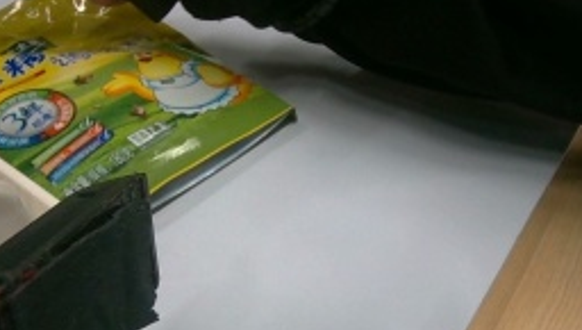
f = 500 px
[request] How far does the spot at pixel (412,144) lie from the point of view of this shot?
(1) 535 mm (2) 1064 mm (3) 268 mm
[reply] 3
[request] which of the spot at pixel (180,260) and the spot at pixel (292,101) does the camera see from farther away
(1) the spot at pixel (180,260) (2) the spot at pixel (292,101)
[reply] 2
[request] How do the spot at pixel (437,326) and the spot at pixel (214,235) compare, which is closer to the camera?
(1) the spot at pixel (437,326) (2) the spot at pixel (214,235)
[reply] 1
